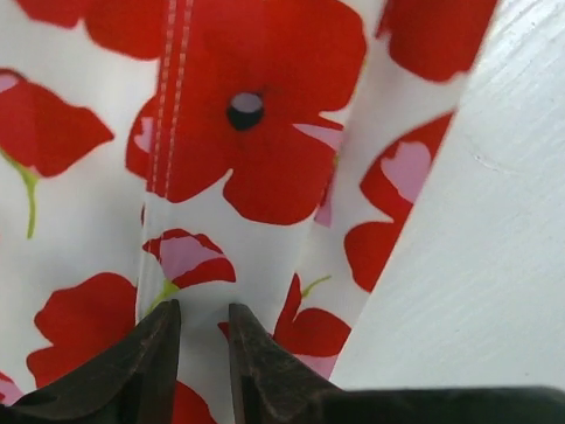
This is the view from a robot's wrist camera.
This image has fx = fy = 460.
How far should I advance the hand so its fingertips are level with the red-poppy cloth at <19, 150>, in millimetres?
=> around 23 millimetres
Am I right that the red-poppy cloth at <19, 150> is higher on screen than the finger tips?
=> yes
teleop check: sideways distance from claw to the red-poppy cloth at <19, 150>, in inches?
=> 2.0 inches left
